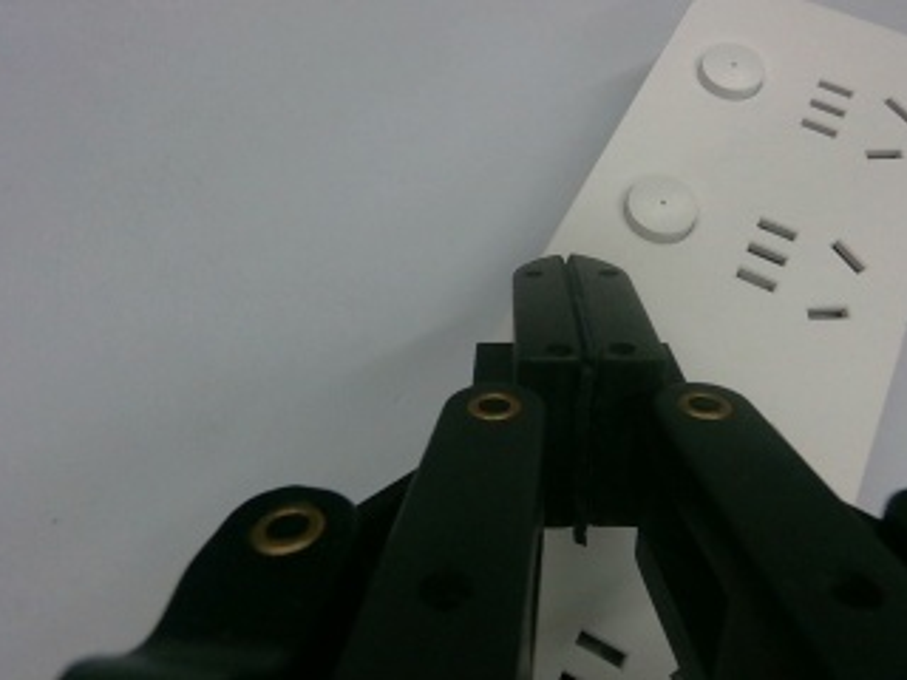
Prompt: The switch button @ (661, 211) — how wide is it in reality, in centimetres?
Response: Approx. 1.5 cm

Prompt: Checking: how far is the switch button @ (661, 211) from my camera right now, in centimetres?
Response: Approx. 12.1 cm

